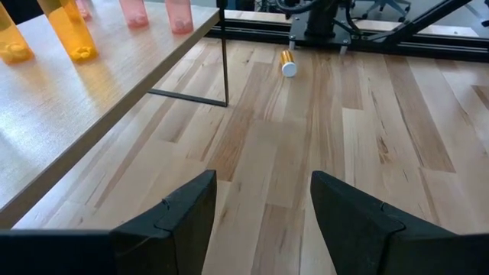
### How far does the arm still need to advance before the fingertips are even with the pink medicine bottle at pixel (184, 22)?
17.0 cm forward.

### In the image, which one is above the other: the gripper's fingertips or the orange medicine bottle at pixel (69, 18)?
The orange medicine bottle at pixel (69, 18) appears above the gripper's fingertips in the image.

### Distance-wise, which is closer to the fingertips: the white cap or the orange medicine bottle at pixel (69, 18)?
Nearer: the orange medicine bottle

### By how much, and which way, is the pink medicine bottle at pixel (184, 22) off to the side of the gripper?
Best guess: 7.1 cm to the left.

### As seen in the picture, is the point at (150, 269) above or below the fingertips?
The point at (150, 269) appears below the fingertips in the picture.

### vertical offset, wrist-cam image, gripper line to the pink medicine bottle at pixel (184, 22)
8.1 cm up in the wrist view.

